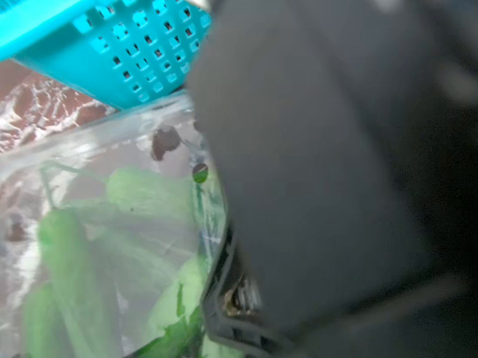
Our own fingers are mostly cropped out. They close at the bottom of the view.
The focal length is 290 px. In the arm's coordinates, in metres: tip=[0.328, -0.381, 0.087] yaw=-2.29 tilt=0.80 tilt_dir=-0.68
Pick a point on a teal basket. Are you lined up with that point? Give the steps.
Teal basket: pixel (67, 1)
Spot straight below the gripper: (283, 333)
Error right in the picture ≈ -0.066 m
Error up in the picture ≈ 0.103 m
Picture right, in the arm's axes = (cos(yaw), sin(yaw)) = (cos(-2.29), sin(-2.29)) = (-0.659, -0.752)
Picture up, in the arm's axes = (-sin(yaw), cos(yaw)) = (0.752, -0.659)
Move = error right × picture right + error up × picture up = -0.066 × (-0.659, -0.752) + 0.103 × (0.752, -0.659) = (0.121, -0.018) m
Goal = tip + move = (0.328, -0.381) + (0.121, -0.018) = (0.449, -0.399) m
Distance to move = √(0.121² + (-0.018)²) = 0.122 m
Lined up (within 0.02 m)? 0.122 ≥ 0.02, so no
